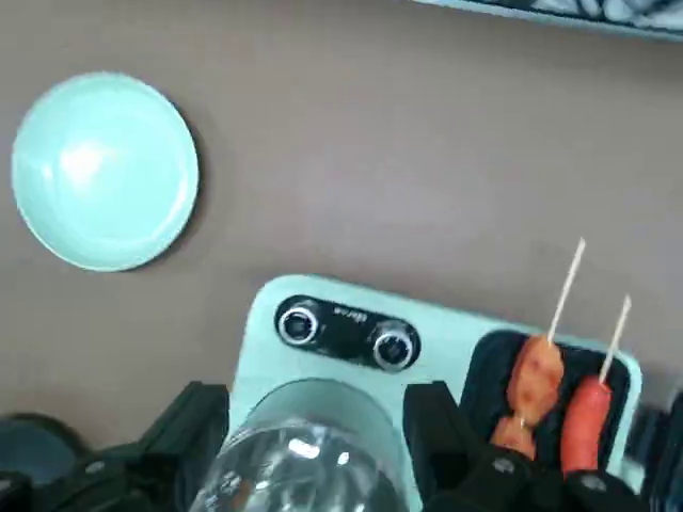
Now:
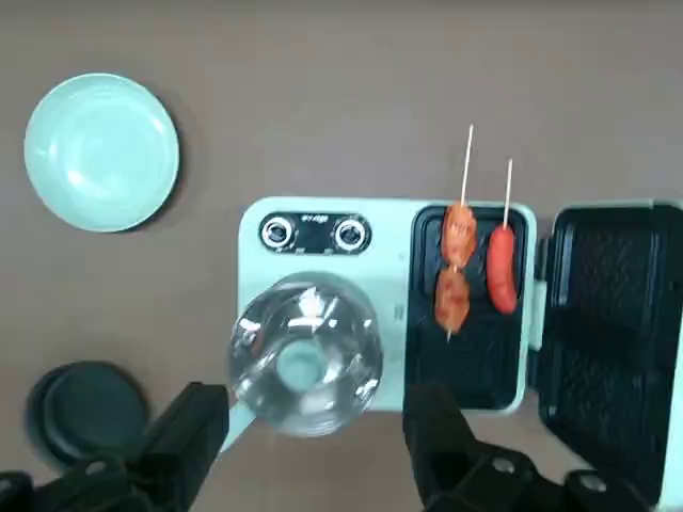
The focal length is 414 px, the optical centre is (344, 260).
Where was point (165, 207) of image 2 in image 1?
[171, 249]
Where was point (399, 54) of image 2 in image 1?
[497, 121]
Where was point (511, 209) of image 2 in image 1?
[615, 359]
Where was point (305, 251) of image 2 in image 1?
[329, 353]
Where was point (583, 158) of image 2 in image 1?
out of view
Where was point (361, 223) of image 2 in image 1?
[409, 335]
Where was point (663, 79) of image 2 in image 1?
out of view
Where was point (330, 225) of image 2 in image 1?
[368, 328]
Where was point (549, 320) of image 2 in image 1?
out of view
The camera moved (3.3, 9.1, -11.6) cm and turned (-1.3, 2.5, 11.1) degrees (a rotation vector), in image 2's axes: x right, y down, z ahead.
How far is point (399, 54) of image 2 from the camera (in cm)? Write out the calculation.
In image 1: (497, 121)
Lens distortion: small
With the camera's turn undone = (497, 121) rotated by (1.3, -2.5, -11.1) degrees = (448, 87)
Disparity in x = 448 − 399 = 49 px
Pixels from centre = 448 − 344 = 104 px
Depth = (focal length × move right − pixels from centre × move ahead) ÷ disparity = (414 × 3.3 − 104 × (-11.6)) ÷ 49 = (1366.2 − (-1206.4)) ÷ 49 = 2572.6 ÷ 49 = 52.5 cm
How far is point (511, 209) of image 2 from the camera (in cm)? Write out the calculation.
In image 1: (615, 359)
Lens distortion: small
With the camera's turn undone = (615, 359) rotated by (1.3, -2.5, -11.1) degrees = (602, 296)
Disparity in x = 602 − 511 = 91 px
Pixels from centre = 602 − 344 = 258 px
Depth = (focal length × move right − pixels from centre × move ahead) ÷ disparity = (414 × 3.3 − 258 × (-11.6)) ÷ 91 = (1366.2 − (-2992.8)) ÷ 91 = 4359 ÷ 91 = 47.9 cm
